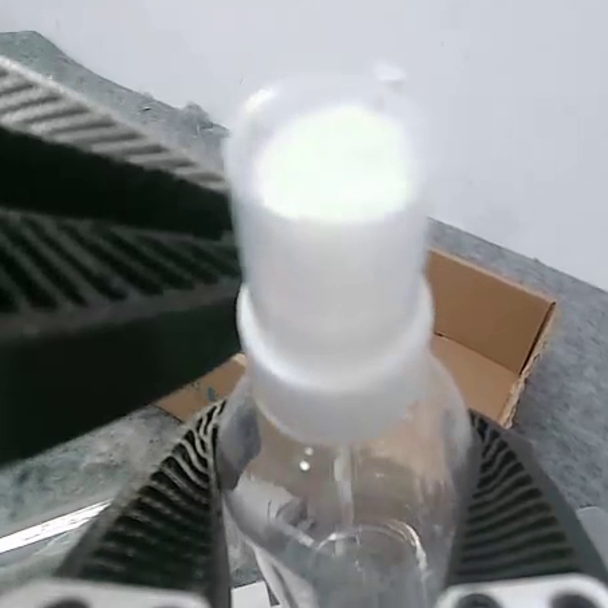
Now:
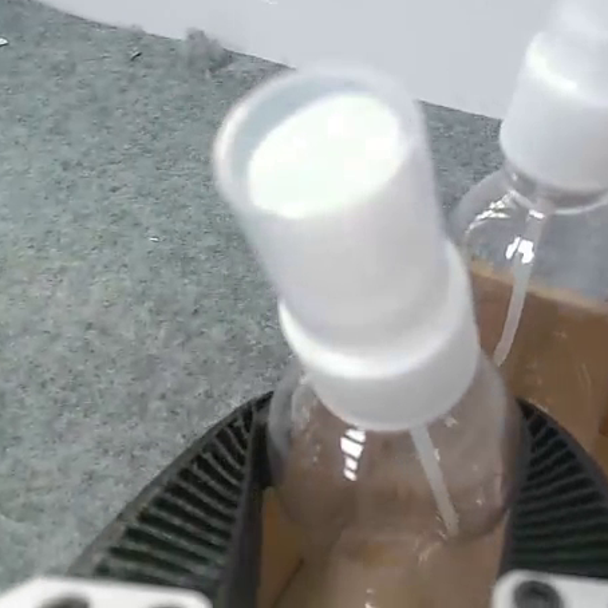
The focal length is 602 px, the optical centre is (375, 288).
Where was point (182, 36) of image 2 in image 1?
[182, 106]
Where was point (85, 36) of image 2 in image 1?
[111, 91]
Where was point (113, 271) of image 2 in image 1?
hidden
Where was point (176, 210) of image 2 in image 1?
hidden
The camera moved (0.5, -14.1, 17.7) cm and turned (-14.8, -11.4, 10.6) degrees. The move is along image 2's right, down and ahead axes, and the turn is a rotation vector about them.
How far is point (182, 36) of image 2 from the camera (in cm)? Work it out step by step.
Same point in image 1: (182, 106)
Lens distortion: small
With the camera's turn undone = (182, 106) rotated by (14.8, 11.4, -10.6) degrees = (247, -35)
Disparity in y = -35 − 36 = -71 px
Pixels from centre = -35 − 288 = -323 px
Depth = (focal length × move down − pixels from centre × move ahead) ÷ disparity = (602 × (-14.1) − (-323) × 17.7) ÷ (-71) = (-8488.2 − (-5717.1)) ÷ (-71) = -2771.1 ÷ (-71) = 39.0 cm
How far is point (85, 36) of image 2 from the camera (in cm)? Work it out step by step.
Same point in image 1: (111, 91)
Lens distortion: small
With the camera's turn undone = (111, 91) rotated by (14.8, 11.4, -10.6) degrees = (176, -32)
Disparity in x = 176 − 85 = 91 px
Pixels from centre = 176 − 375 = -199 px
Depth = (focal length × move right − pixels from centre × move ahead) ÷ disparity = (602 × 0.5 − (-199) × 17.7) ÷ 91 = (301 − (-3522.3)) ÷ 91 = 3823.3 ÷ 91 = 42.0 cm
